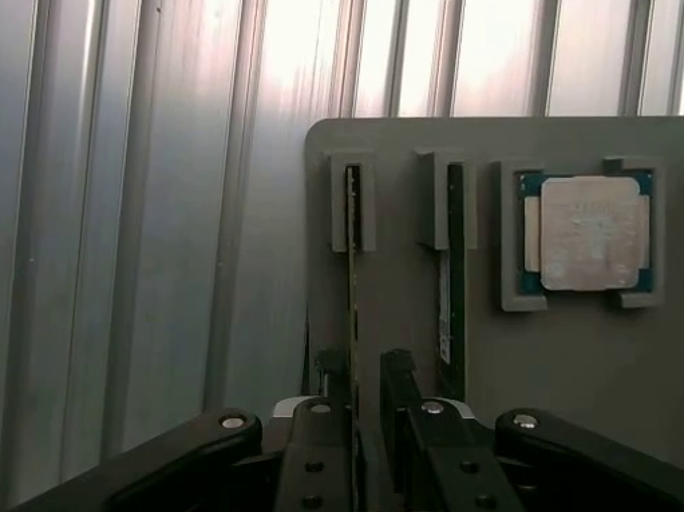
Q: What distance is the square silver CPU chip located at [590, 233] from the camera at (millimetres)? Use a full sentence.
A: In this image, the depth of the square silver CPU chip located at [590, 233] is roughly 198 millimetres.
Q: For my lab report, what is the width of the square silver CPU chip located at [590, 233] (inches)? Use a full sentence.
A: The square silver CPU chip located at [590, 233] is roughly 1.7 inches across.
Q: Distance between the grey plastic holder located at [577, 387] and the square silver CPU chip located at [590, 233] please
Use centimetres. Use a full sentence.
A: The 3D distance between the grey plastic holder located at [577, 387] and the square silver CPU chip located at [590, 233] comes to 6.5 centimetres.
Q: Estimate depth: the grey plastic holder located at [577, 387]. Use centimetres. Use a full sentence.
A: The grey plastic holder located at [577, 387] is at a depth of 21.3 centimetres.
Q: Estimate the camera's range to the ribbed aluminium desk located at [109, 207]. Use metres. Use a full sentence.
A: The range from the camera to the ribbed aluminium desk located at [109, 207] is 0.210 metres.
